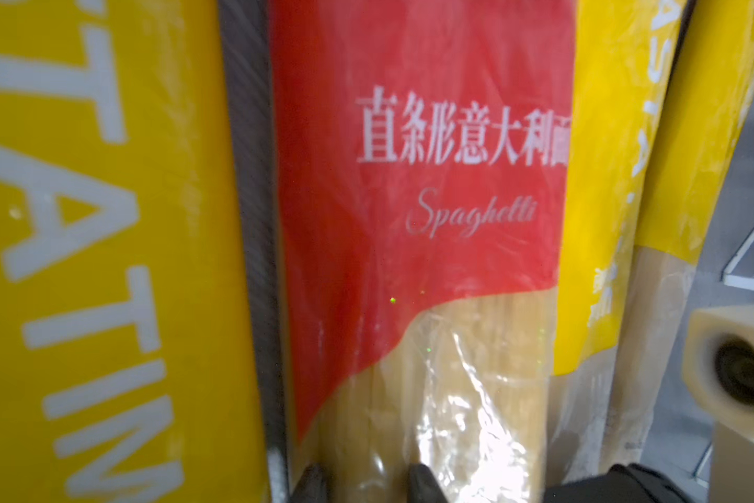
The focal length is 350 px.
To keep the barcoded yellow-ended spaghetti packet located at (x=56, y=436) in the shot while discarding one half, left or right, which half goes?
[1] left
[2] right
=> [2]
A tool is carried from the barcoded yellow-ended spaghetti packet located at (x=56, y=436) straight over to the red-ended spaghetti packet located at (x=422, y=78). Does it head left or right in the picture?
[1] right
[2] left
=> [1]
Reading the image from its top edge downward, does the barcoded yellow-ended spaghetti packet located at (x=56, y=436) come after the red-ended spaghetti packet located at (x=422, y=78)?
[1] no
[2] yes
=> [2]
